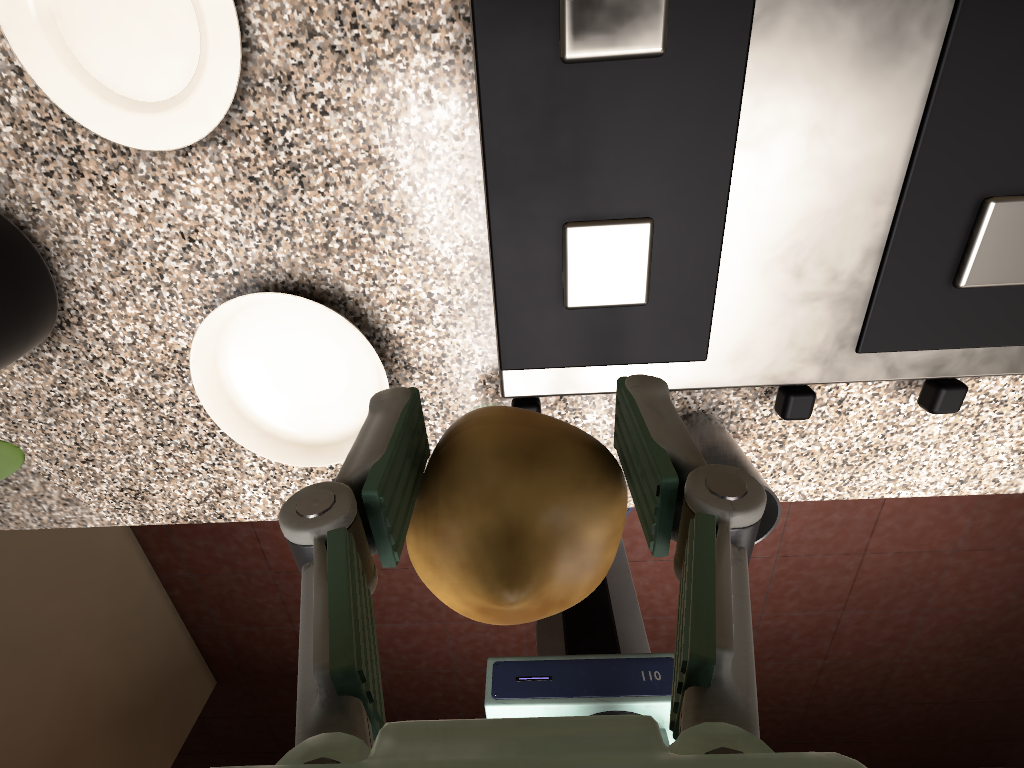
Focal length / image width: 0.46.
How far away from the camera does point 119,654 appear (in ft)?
6.215

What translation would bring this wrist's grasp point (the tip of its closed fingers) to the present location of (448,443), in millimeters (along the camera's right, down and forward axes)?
(-19, 0, -6)

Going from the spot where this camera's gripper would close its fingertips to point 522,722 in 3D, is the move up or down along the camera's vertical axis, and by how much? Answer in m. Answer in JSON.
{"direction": "down", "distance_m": 0.023}

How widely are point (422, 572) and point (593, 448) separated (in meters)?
0.058

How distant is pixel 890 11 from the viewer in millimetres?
411

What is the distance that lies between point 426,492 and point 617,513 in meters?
0.052

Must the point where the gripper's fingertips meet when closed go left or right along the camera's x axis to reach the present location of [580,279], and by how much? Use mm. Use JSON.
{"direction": "right", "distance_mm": 68}

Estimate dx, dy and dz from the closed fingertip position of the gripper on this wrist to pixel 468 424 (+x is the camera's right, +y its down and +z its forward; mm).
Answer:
(-14, -5, -6)

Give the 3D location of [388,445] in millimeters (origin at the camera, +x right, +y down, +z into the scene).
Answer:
(-29, 15, 117)

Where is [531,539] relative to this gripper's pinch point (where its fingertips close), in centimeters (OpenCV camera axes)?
(0.3, 2.3, -1.4)

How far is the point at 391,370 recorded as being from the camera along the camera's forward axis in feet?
2.046

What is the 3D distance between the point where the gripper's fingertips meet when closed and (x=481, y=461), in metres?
0.016

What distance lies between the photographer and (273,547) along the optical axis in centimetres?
201.1

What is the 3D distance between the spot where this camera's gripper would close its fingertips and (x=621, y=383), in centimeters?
3.2

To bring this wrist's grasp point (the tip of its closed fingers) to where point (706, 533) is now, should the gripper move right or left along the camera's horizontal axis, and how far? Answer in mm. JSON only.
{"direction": "right", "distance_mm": 33}

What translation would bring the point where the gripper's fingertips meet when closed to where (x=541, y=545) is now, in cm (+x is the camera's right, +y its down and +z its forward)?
(0.5, 2.5, -1.3)

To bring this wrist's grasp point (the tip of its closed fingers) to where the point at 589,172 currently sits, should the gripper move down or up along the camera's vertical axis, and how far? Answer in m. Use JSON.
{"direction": "up", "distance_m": 0.216}

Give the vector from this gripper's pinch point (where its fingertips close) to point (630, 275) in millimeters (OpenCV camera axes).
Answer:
(118, -126, 362)

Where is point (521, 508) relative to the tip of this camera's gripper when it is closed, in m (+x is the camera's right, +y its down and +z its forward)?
(0.000, 0.015, -0.013)

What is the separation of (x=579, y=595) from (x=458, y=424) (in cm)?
5.9
